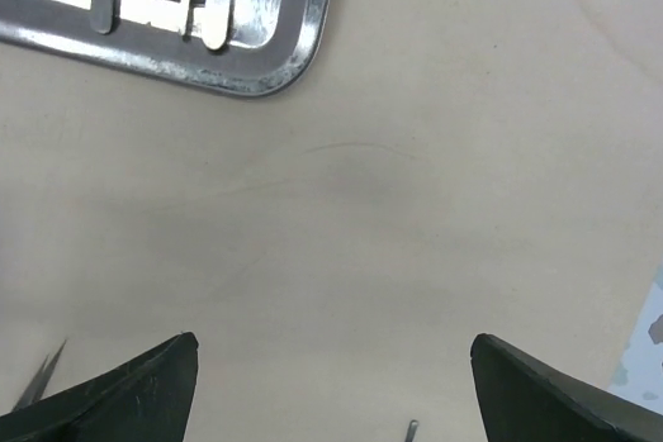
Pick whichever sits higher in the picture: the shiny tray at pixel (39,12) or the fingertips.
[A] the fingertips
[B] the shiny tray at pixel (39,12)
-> B
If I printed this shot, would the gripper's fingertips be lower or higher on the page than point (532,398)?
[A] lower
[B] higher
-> B
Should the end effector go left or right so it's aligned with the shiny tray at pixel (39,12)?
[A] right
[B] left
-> B
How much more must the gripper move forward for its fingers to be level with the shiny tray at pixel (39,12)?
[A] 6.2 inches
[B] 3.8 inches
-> A
